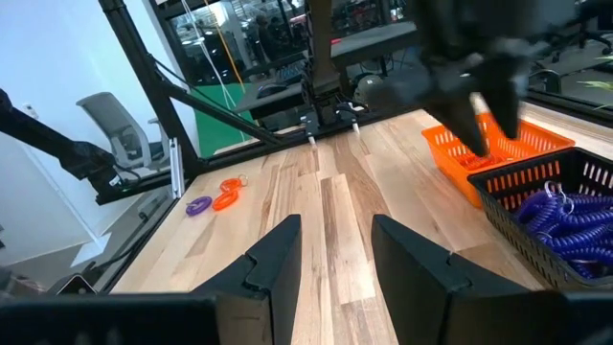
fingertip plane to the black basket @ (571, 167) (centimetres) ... 19.5
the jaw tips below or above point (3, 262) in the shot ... above
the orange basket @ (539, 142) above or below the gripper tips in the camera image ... above
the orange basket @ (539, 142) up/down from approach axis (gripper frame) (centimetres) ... down: 3.6
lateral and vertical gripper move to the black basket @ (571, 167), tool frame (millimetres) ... right: 249; down: 46
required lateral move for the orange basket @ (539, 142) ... right
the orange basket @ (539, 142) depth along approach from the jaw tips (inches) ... 9.9
